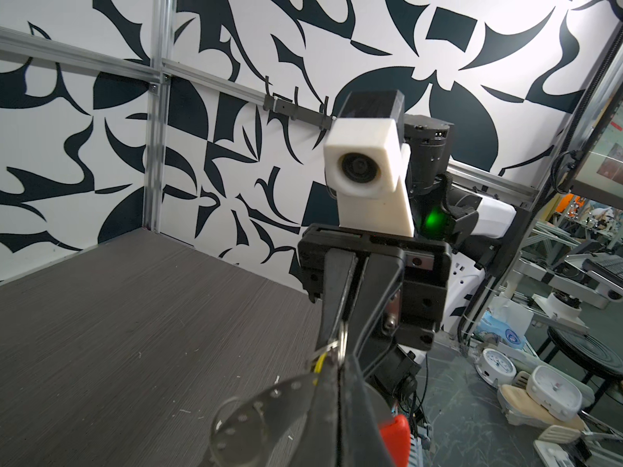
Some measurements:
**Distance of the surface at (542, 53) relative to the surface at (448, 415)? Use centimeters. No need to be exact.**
Close to 76 centimeters.

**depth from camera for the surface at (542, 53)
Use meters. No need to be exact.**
0.51 meters or so.

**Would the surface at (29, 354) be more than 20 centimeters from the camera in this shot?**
Yes

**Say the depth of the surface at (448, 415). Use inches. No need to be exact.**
I'd estimate 21 inches.

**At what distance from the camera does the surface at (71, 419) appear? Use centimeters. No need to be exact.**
Maybe 41 centimeters.

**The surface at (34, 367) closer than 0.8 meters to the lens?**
Yes

